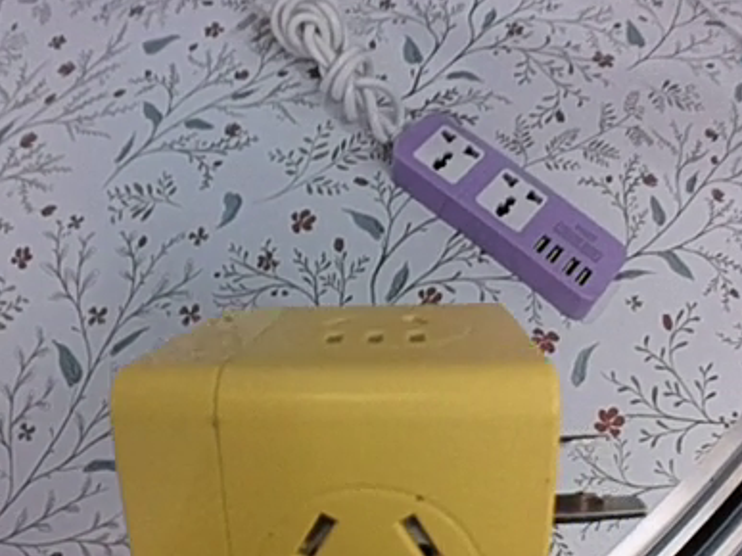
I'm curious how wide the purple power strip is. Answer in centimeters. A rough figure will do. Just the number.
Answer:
5
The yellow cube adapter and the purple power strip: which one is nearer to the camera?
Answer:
yellow cube adapter
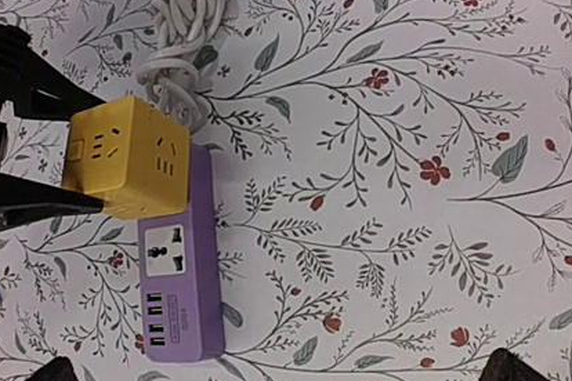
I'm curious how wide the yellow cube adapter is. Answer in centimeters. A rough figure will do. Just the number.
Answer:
8
